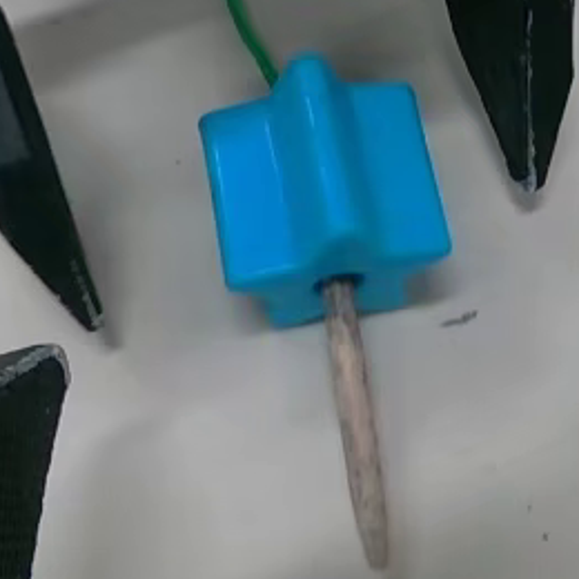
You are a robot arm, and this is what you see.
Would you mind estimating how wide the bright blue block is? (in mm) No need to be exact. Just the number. 32
